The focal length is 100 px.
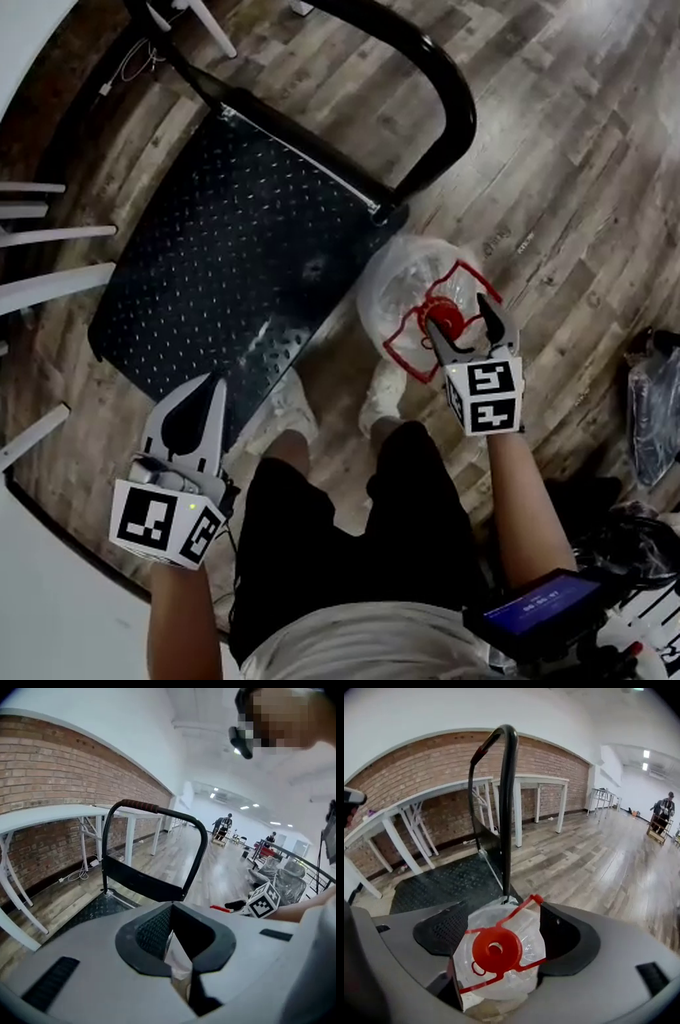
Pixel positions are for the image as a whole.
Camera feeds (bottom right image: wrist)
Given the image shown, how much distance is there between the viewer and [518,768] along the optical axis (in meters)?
1.151

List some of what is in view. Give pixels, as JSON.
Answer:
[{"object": "red cap", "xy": [495, 949]}]

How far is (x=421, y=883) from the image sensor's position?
1.806ft

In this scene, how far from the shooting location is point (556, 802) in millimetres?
1859

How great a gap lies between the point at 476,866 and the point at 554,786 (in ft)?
6.574

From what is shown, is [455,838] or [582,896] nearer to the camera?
[582,896]

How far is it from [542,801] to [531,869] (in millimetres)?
1416

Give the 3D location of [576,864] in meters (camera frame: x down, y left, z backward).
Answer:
(0.082, -0.645, -0.923)

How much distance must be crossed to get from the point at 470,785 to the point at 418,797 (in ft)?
1.243

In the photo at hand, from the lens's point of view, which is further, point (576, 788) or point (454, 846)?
point (576, 788)

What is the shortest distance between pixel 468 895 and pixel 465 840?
1.039 metres

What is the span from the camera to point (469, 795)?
517 millimetres

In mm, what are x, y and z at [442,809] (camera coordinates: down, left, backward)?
(-572, 840, -967)

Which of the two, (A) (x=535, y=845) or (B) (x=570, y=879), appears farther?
(A) (x=535, y=845)

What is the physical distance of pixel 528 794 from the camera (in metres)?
1.479

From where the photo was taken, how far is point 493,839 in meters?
0.310

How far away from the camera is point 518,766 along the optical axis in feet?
3.725

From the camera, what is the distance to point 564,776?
5.237ft
